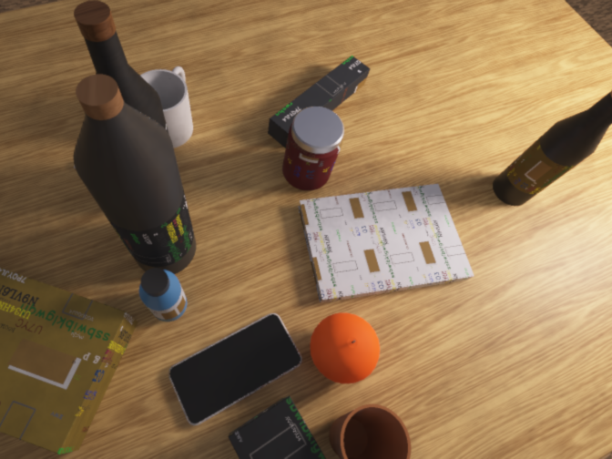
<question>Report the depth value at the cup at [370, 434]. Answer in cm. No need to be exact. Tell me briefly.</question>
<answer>The z-distance from the camera to the cup at [370, 434] is 50 cm.</answer>
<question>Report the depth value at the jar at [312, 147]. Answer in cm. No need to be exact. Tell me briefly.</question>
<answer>The z-distance from the camera to the jar at [312, 147] is 54 cm.</answer>
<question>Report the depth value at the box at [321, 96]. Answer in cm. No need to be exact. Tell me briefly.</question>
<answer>The z-distance from the camera to the box at [321, 96] is 67 cm.</answer>
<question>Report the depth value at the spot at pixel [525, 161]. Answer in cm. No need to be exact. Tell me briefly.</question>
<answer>The z-distance from the camera to the spot at pixel [525, 161] is 62 cm.</answer>
